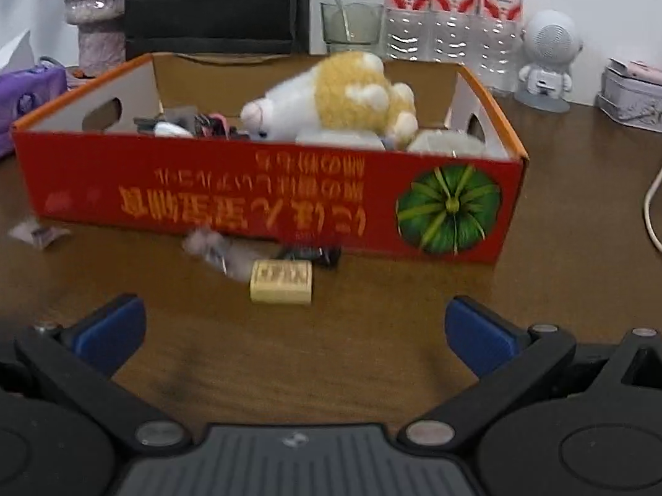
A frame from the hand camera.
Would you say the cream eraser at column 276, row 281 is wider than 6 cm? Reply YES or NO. NO
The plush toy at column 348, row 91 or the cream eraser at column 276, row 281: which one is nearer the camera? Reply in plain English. Of the plush toy at column 348, row 91 and the cream eraser at column 276, row 281, the lower depth value goes to the cream eraser.
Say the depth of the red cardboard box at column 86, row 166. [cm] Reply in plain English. Measured from the camera, the red cardboard box at column 86, row 166 is 27.1 cm away.
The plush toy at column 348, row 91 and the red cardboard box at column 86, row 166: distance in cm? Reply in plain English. The plush toy at column 348, row 91 and the red cardboard box at column 86, row 166 sit about 18.2 cm from each other.
